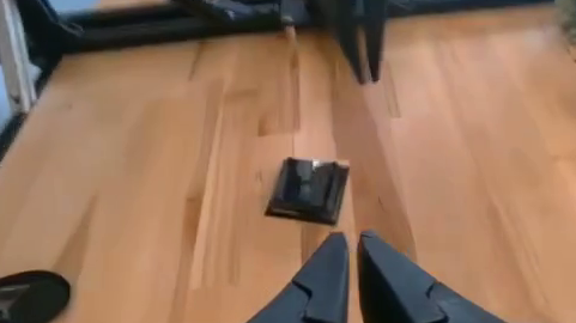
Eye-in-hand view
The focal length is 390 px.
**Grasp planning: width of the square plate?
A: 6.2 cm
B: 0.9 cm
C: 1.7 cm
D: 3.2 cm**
A

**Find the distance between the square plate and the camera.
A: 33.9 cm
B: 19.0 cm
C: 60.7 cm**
A

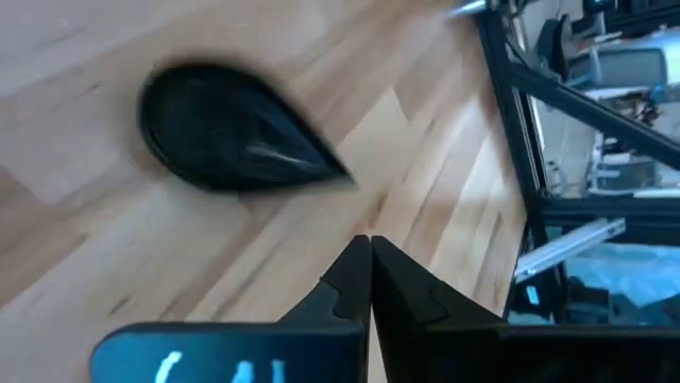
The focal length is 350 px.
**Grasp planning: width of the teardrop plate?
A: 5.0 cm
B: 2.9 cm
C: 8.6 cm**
A

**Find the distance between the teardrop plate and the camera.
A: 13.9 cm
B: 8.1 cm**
A

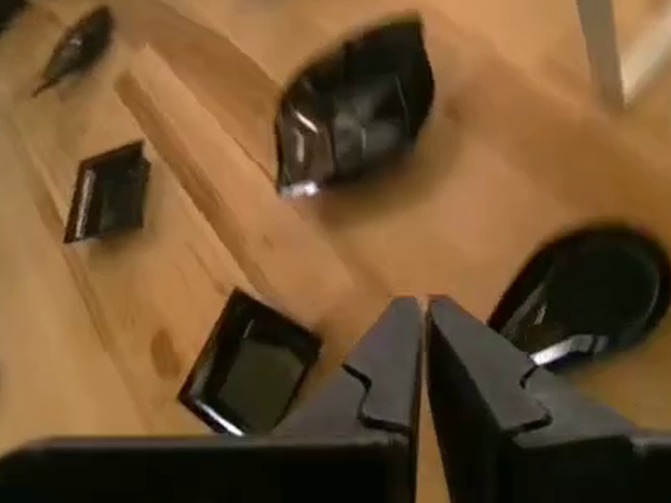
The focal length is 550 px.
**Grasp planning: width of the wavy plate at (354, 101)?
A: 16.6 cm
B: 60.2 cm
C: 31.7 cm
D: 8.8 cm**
D

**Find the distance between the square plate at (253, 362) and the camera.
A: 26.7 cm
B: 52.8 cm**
A

